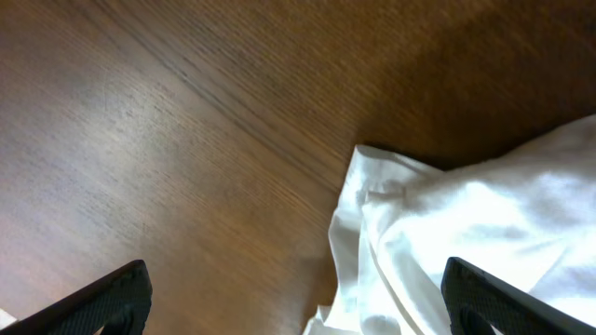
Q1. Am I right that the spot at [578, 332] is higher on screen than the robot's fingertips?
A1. no

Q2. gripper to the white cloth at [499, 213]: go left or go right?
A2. right

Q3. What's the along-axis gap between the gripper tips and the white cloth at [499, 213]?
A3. 40 millimeters

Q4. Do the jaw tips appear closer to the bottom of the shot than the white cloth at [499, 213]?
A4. yes

